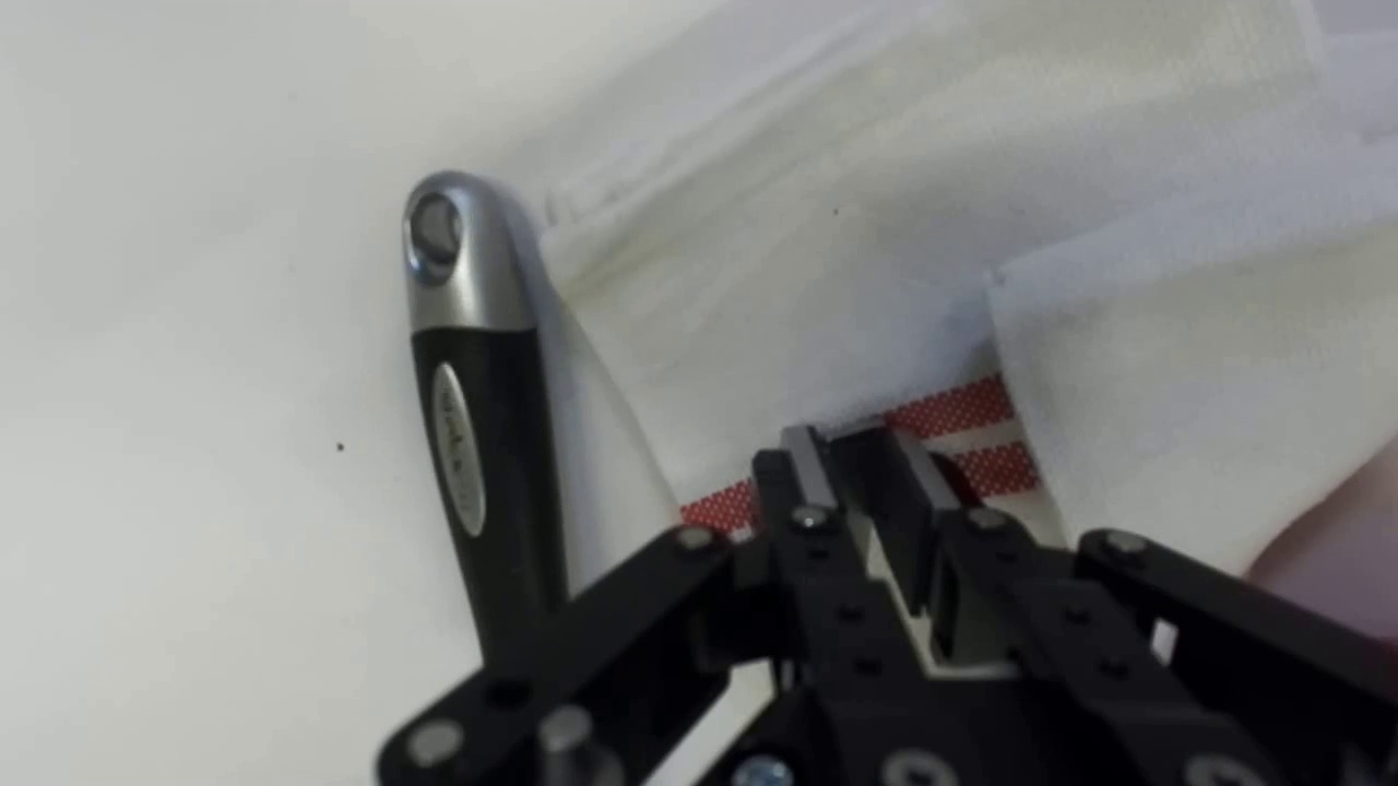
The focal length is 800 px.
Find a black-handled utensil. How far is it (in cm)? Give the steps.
Pixel: (477, 358)
Edge pixels: (425, 422), (547, 405)
Size in pixels = sqrt((547 - 425)^2 + (422 - 405)^2) = 123 px
Real size ≈ 2.5 cm
Distance from the camera = focal length * real size / size in pixels = 800 * 2.5 / 123 = 16.3 cm
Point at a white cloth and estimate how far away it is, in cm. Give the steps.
Pixel: (1196, 325)
Edge pixels: (1183, 197), (1274, 534)
Size in pixels = sqrt((1274 - 1183)^2 + (534 - 197)^2) = 349 px
Real size ≈ 6.2 cm
Distance from the camera = focal length * real size / size in pixels = 800 * 6.2 / 349 = 14.2 cm
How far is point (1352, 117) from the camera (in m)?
0.134
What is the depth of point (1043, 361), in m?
0.134
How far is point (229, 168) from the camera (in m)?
0.180
